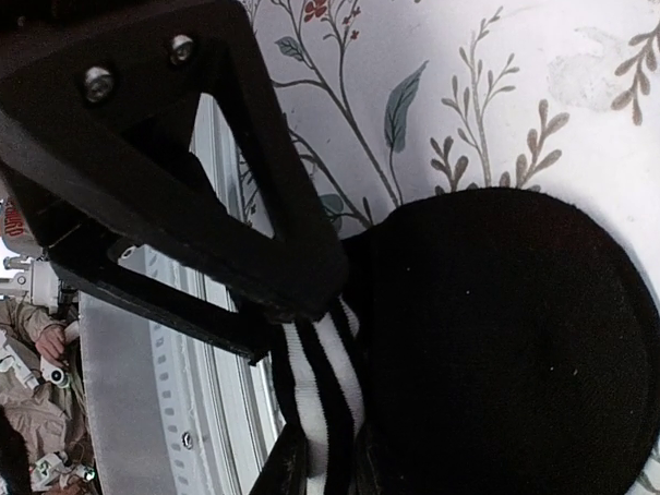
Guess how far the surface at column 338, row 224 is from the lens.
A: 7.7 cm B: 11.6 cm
B
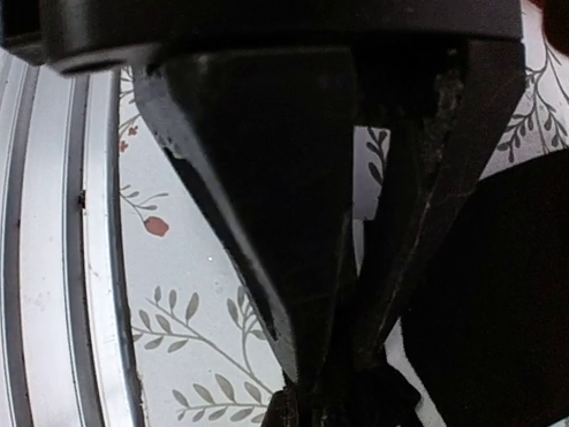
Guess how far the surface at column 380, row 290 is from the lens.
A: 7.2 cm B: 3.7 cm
A
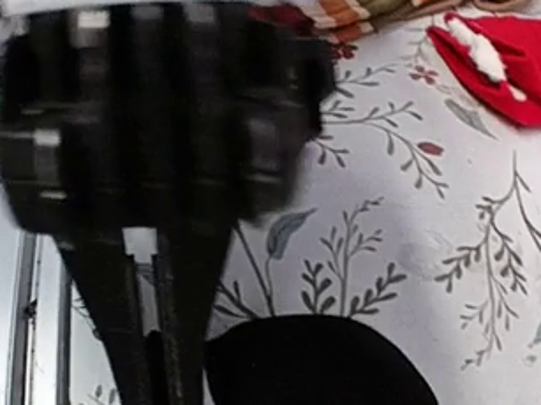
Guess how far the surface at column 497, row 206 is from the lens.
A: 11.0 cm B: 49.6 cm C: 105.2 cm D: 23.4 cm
D
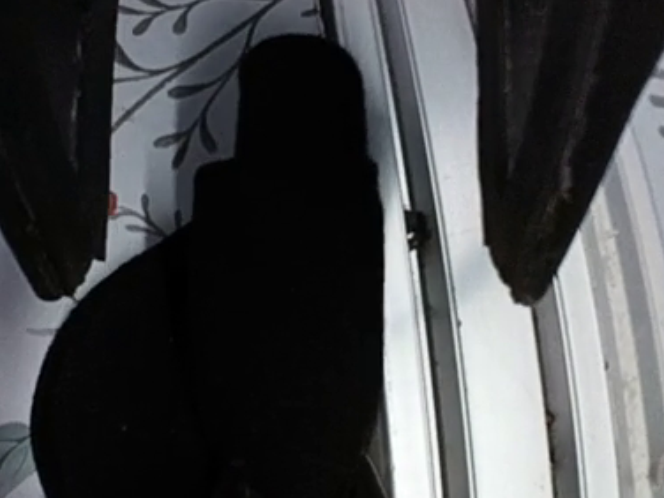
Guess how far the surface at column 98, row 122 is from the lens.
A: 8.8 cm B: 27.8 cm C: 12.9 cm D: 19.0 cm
A
